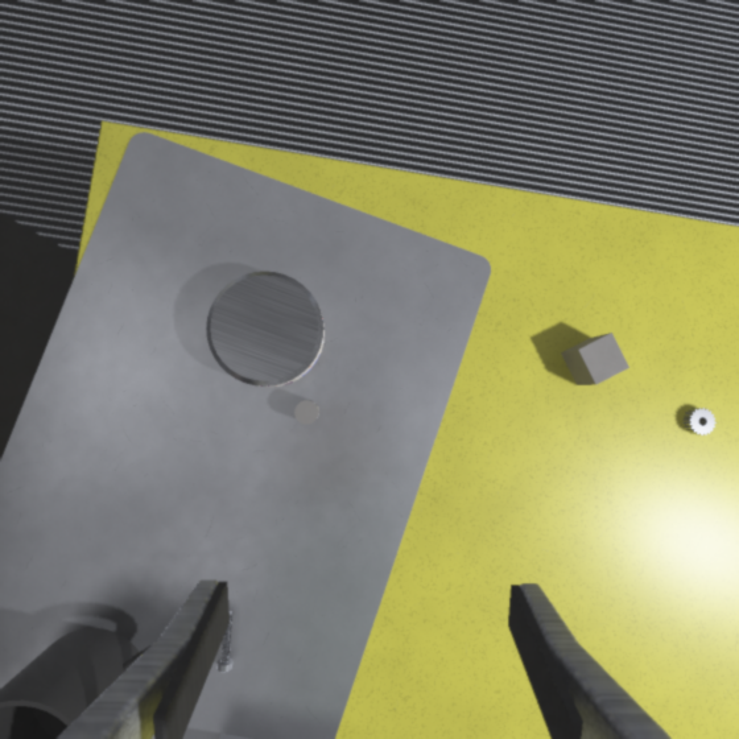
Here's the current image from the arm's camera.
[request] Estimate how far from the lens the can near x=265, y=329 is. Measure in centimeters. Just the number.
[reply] 35.5
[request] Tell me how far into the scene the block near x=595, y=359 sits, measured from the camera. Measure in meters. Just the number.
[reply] 0.378
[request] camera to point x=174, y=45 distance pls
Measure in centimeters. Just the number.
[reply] 112.8
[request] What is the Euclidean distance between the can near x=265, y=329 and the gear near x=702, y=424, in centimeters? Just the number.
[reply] 36.3
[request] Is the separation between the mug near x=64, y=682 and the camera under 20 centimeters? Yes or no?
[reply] no
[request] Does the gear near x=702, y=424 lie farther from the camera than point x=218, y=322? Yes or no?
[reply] yes
